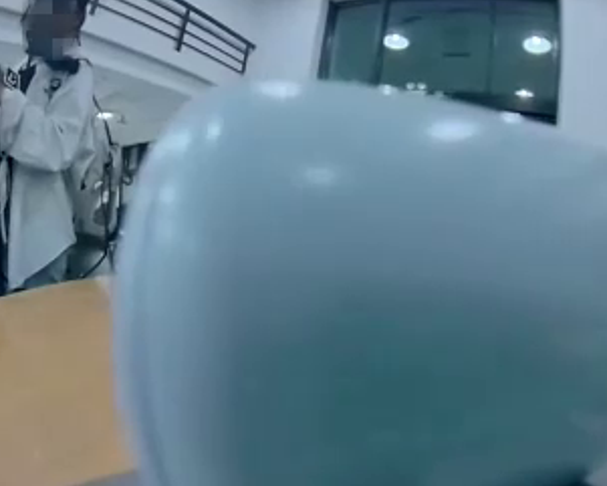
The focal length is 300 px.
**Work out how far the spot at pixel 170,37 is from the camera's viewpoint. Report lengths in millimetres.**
3544

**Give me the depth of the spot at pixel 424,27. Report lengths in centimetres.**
350.7

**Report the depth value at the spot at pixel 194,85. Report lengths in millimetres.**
3832

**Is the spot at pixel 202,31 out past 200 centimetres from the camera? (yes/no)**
Yes.

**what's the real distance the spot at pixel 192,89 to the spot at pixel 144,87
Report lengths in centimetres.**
59.7

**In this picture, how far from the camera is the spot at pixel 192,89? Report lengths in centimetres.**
382.1

